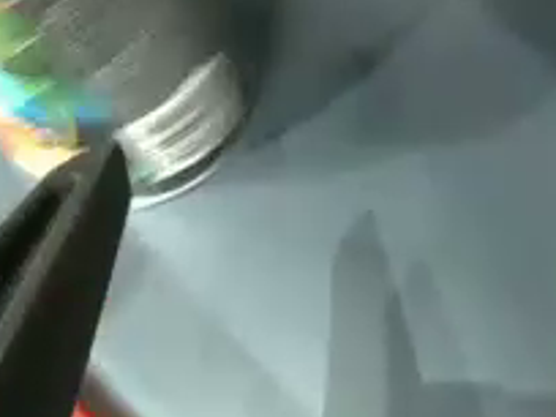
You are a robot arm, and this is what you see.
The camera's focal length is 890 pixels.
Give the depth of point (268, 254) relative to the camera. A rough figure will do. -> 24 centimetres from the camera.
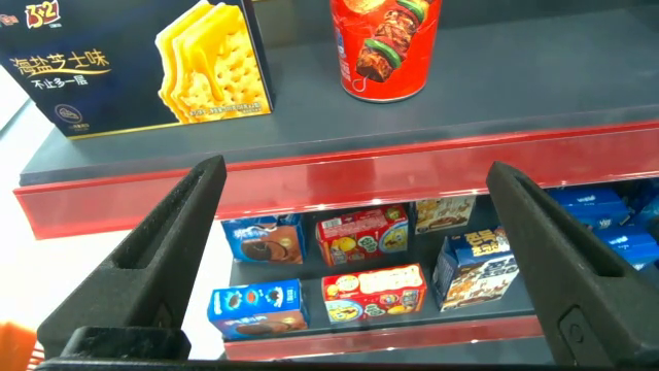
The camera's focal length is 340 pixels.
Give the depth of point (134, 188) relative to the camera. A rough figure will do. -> 23 centimetres from the camera.
